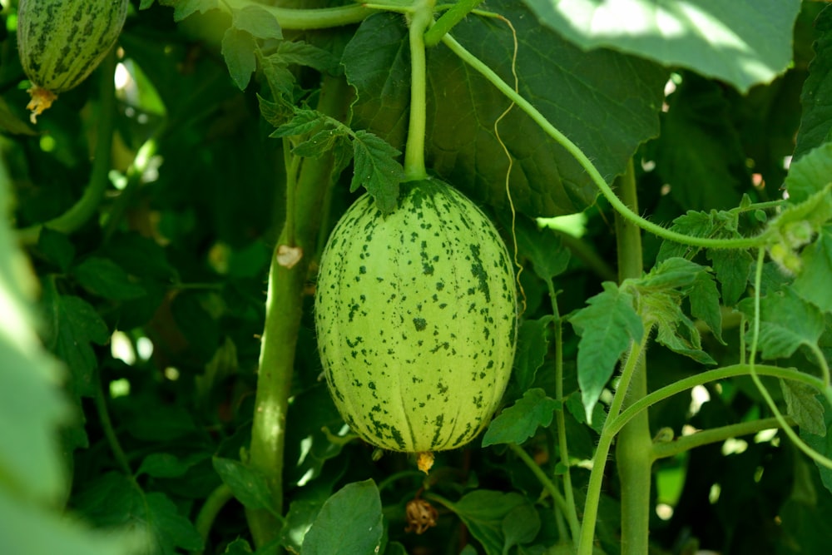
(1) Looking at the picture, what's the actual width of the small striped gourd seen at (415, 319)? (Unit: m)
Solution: About 0.092m
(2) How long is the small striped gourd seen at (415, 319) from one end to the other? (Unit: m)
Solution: About 0.132m
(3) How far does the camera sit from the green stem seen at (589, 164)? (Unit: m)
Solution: About 0.652m
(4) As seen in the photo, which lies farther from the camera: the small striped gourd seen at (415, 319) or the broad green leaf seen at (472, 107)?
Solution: The broad green leaf
